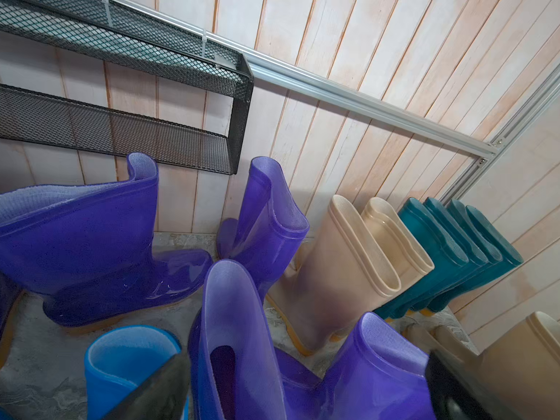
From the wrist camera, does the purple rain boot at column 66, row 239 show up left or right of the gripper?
For the purple rain boot at column 66, row 239, it's left.
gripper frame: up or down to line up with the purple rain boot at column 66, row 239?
Shift down.
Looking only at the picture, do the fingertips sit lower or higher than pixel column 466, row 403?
The fingertips are higher in the picture.
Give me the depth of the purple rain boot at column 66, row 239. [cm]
24.1 centimetres or so.
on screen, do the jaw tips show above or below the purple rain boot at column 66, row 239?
In the picture, the jaw tips are below the purple rain boot at column 66, row 239.
